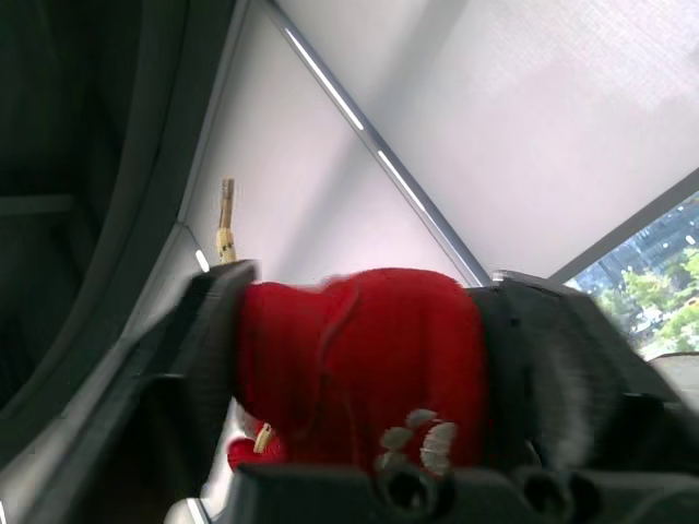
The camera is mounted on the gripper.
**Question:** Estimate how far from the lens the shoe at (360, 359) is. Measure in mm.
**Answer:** 80 millimeters

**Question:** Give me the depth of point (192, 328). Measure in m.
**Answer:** 0.072 meters

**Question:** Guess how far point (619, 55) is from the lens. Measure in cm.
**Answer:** 75.0 centimeters

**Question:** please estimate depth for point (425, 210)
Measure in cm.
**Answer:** 111.0 centimeters

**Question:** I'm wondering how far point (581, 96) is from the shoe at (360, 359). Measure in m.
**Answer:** 0.918 meters

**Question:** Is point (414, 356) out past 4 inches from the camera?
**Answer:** No

